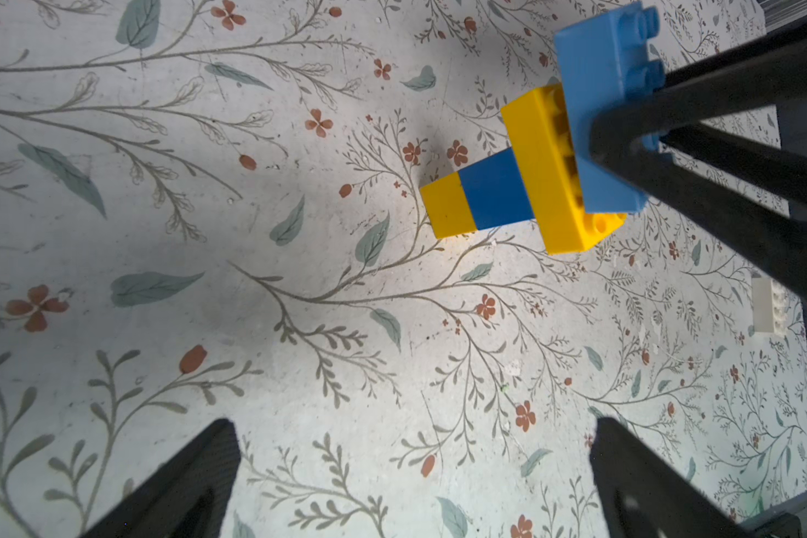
end effector tip to the blue block located at (x=491, y=180) distance ... 12 centimeters
